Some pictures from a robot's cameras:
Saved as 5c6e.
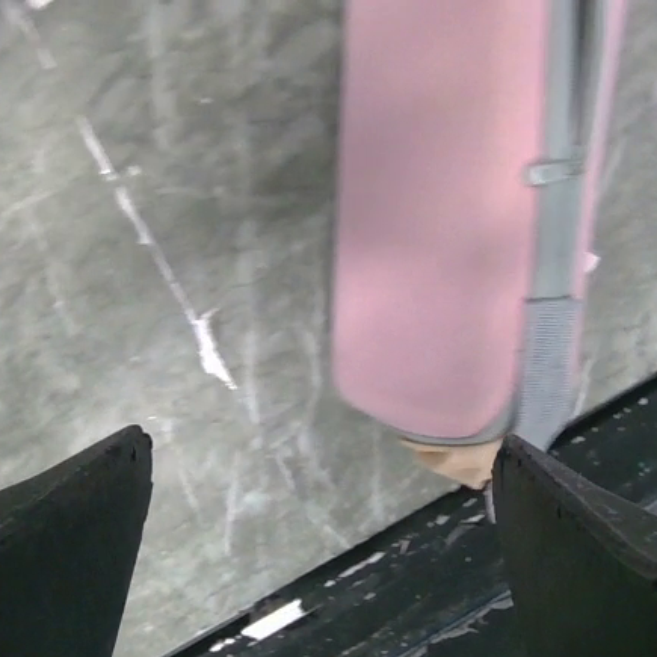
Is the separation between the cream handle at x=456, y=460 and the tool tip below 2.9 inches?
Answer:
No
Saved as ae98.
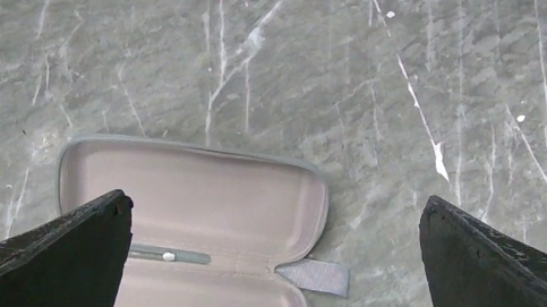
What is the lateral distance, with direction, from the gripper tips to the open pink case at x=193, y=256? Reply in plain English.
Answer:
I'd say 2.7 inches left.
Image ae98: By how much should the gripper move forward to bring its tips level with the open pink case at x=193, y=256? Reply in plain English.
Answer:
3.1 inches forward.
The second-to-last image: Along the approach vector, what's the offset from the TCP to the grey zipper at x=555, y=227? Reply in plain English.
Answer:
Around 3.3 inches to go.
